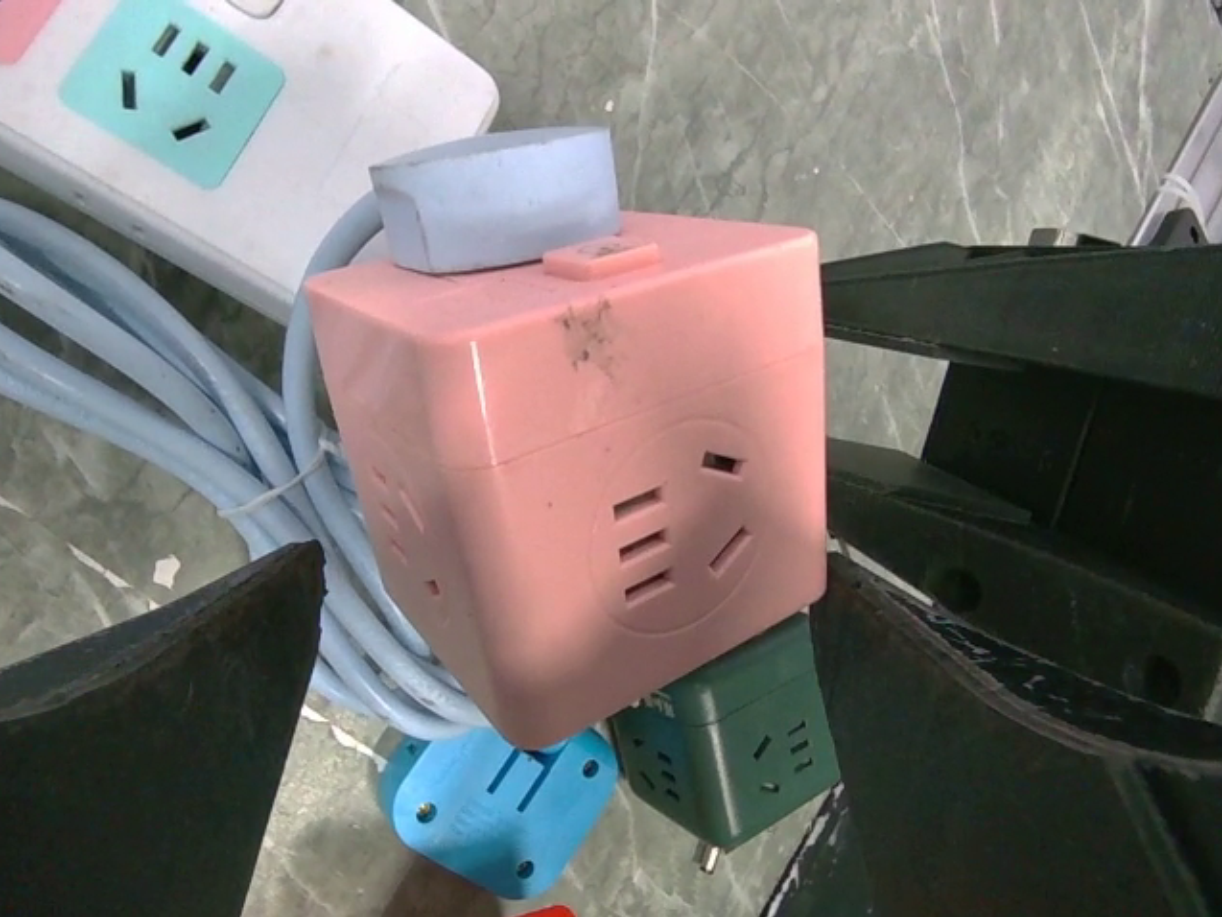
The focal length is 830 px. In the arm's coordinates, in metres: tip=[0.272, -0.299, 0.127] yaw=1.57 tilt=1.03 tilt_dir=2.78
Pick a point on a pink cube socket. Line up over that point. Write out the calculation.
Pink cube socket: at (580, 394)
Going straight down, the gripper lands at: (564, 562)
Offset right in the image ≈ -0.023 m
Offset up in the image ≈ 0.024 m
Image right, in the arm's axes = (cos(yaw), sin(yaw)) = (cos(1.57), sin(1.57)) = (0.001, 1.000)
Image up, in the arm's axes = (-sin(yaw), cos(yaw)) = (-1.000, 0.001)
Move = offset right × image right + offset up × image up = -0.023 × (0.001, 1.000) + 0.024 × (-1.000, 0.001) = (-0.024, -0.023) m
New position = tip + move = (0.272, -0.299) + (-0.024, -0.023) = (0.248, -0.322) m
Distance to move = √((-0.024)² + (-0.023)²) = 0.033 m
Lined up to begin with (within 0.02 m)? 0.033 ≥ 0.02, so no
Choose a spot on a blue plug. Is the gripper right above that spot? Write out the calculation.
Blue plug: at (495, 806)
Going straight down, the gripper lands at: (564, 562)
Offset right in the image ≈ 0.030 m, ignoring height (the point only appears left of the landing spot because of the viewpoint)
Offset up in the image ≈ -0.081 m
Image right, in the arm's axes = (cos(yaw), sin(yaw)) = (cos(1.57), sin(1.57)) = (0.001, 1.000)
Image up, in the arm's axes = (-sin(yaw), cos(yaw)) = (-1.000, 0.001)
Move = offset right × image right + offset up × image up = 0.030 × (0.001, 1.000) + (-0.081) × (-1.000, 0.001) = (0.081, 0.030) m
New position = tip + move = (0.272, -0.299) + (0.081, 0.030) = (0.353, -0.269) m
Distance to move = √(0.081² + 0.030²) = 0.086 m
Lined up (within 0.02 m)? 0.086 ≥ 0.02, so no
